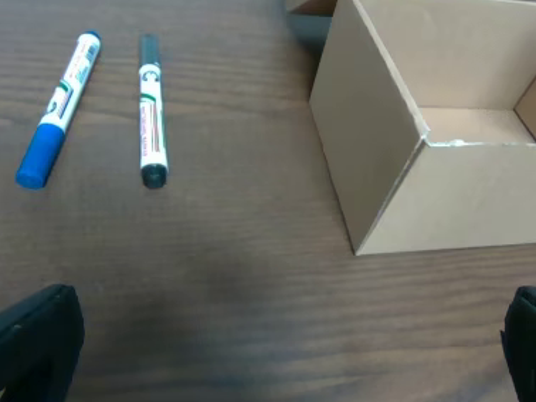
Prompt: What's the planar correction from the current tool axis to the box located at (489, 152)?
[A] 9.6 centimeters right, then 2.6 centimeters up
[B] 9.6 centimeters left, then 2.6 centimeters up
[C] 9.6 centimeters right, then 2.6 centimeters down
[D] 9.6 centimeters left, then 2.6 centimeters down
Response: [C]

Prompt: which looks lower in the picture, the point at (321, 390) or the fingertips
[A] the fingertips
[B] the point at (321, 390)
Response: [B]

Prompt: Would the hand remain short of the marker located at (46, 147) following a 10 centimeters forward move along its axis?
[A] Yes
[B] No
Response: [A]

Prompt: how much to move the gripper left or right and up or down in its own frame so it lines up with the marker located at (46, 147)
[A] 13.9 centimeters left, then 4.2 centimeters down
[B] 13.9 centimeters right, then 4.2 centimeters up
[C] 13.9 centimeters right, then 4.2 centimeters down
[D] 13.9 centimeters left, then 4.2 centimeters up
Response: [A]

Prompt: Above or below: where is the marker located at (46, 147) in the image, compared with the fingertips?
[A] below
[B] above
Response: [B]

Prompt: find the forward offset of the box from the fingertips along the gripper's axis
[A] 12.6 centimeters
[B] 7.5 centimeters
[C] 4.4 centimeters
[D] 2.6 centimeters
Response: [A]

